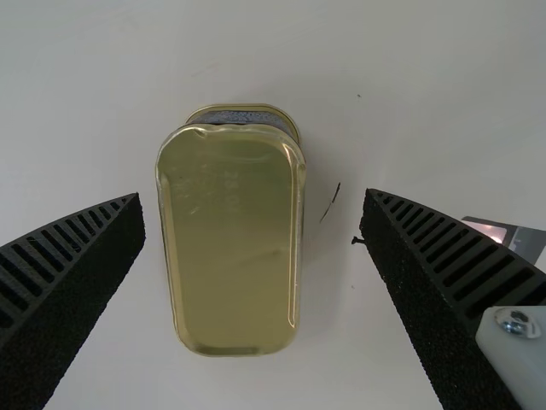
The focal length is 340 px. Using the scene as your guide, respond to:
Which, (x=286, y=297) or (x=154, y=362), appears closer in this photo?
(x=286, y=297)

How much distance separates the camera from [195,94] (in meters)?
0.151

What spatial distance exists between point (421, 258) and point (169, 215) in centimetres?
8.1

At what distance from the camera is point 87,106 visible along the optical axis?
0.499 ft

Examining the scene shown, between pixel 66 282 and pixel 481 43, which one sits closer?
pixel 66 282

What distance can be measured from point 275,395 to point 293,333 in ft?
0.342

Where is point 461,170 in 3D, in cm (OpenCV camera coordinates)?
(9.4, -1.7, 16.5)

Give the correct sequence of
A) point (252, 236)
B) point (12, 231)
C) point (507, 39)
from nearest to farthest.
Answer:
point (252, 236) → point (507, 39) → point (12, 231)

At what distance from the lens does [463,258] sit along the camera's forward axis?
0.079 meters

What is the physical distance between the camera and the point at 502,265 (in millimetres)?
76

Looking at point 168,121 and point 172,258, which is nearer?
point 172,258

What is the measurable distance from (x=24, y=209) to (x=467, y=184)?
22.5 centimetres

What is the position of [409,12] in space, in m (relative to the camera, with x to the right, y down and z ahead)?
(0.058, -0.082, 0.141)

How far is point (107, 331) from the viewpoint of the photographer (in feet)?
0.642

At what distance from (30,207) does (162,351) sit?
0.109 metres

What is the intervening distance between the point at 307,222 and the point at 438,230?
3.49 inches

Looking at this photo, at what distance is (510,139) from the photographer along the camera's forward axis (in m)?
0.160

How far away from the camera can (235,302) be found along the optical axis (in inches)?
5.13

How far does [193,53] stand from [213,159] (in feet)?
0.212

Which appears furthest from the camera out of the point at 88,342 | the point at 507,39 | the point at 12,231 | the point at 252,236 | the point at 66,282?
the point at 88,342

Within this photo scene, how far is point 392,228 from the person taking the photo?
0.322 feet

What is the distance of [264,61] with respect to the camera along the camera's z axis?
0.147 metres

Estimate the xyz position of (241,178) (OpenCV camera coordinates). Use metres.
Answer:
(-0.011, -0.009, 0.112)
